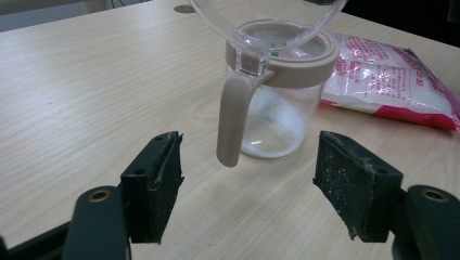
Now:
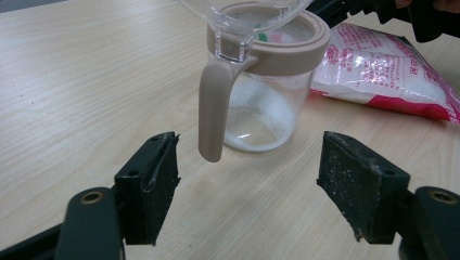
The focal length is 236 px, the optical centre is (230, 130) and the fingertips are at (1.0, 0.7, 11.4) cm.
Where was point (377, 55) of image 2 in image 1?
[384, 67]
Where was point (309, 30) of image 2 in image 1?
[320, 47]
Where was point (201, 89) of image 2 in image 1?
[222, 100]
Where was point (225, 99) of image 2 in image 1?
[244, 109]
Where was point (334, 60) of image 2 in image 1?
[342, 72]
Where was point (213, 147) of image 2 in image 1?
[231, 153]
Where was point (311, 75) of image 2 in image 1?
[322, 87]
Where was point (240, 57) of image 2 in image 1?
[258, 72]
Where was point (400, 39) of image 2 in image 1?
[407, 52]
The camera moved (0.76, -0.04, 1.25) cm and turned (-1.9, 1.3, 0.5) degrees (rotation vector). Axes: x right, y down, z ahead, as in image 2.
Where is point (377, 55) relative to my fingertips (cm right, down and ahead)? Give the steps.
Same point in image 1: (384, 67)
Lens distortion: small
With the camera's turn undone = (384, 67) rotated by (1.9, -1.3, -0.5) degrees = (377, 58)
Shift in y = 58 - 55 = 3 px, too small to triangulate
Estimated depth ~ 22.3 cm
Right of the camera ~ 14.1 cm
Down from the camera ~ -7.2 cm
From the fingertips = (right, down, depth) - fingertips = (14.1, -7.2, 22.3) - (1.0, 0.7, 11.4) = (13.1, -7.9, 10.9) cm
Between the fingers? no
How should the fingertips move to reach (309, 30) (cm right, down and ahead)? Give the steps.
Same point in image 1: (320, 47)
Lens distortion: small
With the camera's turn undone = (320, 47) rotated by (1.9, -1.3, -0.5) degrees = (314, 38)
Shift in y = 38 - 30 = 8 px, too small to triangulate
Estimated depth ~ 15.9 cm
Right of the camera = (x - centre x) * depth / focal length = (309 - 230) * 15.9 / 236 = 5.3 cm
Down from the camera = (y - centre y) * depth / focal length = (30 - 130) * 15.9 / 236 = -6.7 cm
From the fingertips = (right, down, depth) - fingertips = (5.3, -6.7, 15.9) - (1.0, 0.7, 11.4) = (4.3, -7.4, 4.5) cm
Between the fingers? no
